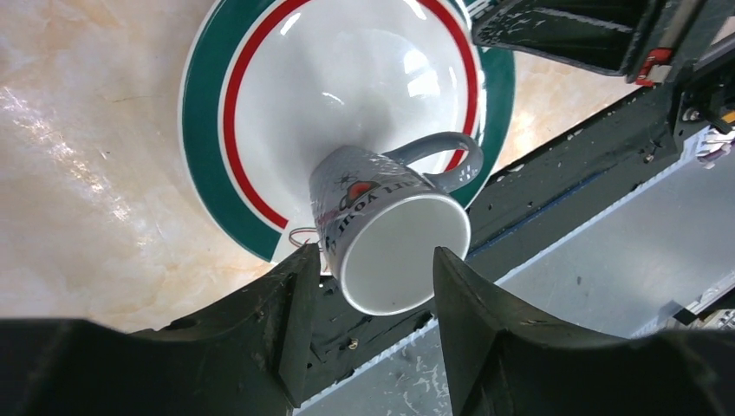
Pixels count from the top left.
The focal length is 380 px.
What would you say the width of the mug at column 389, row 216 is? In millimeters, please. It's about 70 millimeters across.
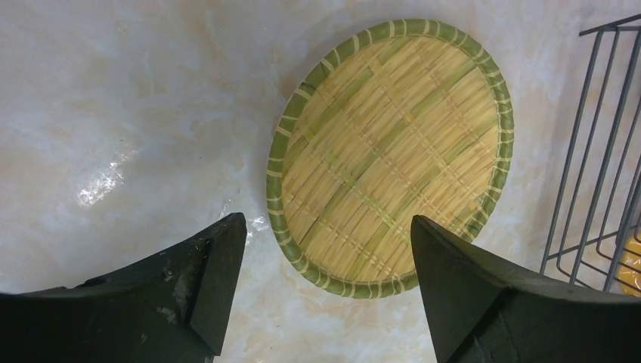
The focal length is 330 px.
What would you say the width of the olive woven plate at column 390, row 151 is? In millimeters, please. It's about 171 millimeters across.
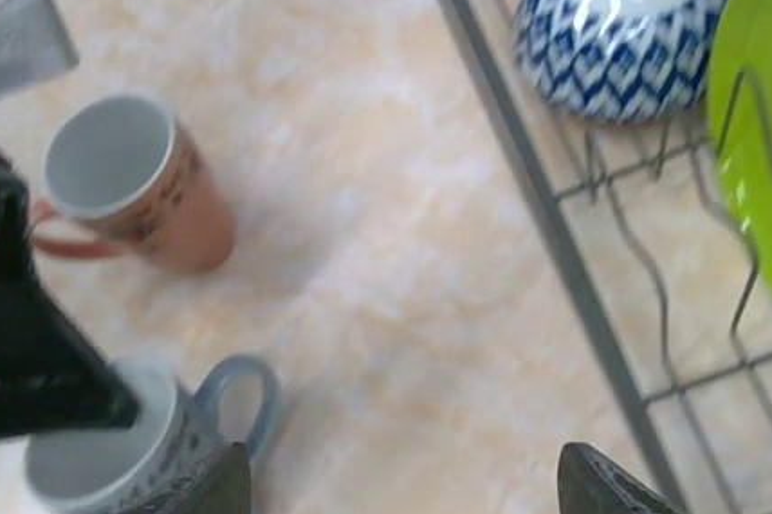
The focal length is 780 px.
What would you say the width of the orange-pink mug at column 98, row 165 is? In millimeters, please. It's about 80 millimeters across.
